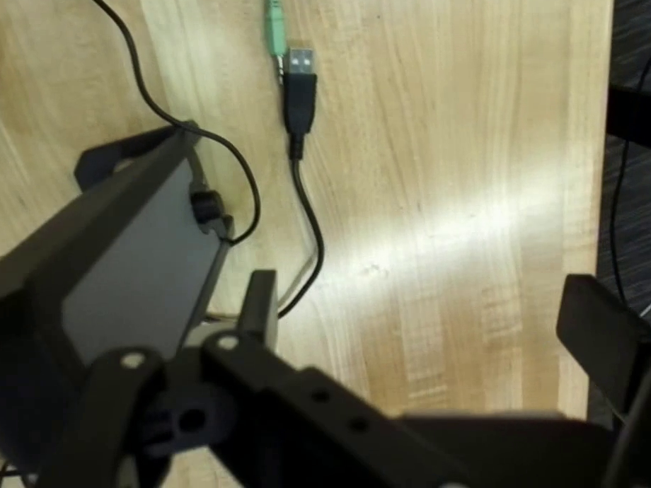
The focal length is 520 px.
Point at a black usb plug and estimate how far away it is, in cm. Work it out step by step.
Position in the image: (299, 80)
Edge pixels: (300, 48), (300, 160)
Span in the image = 160 − 48 = 112 px
Physical span ≈ 5.6 cm
Distance = focal length × physical span / span in the image = 520 × 5.6 / 112 = 26.0 cm
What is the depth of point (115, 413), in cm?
9.0
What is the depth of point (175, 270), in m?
0.192
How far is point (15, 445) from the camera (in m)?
0.116
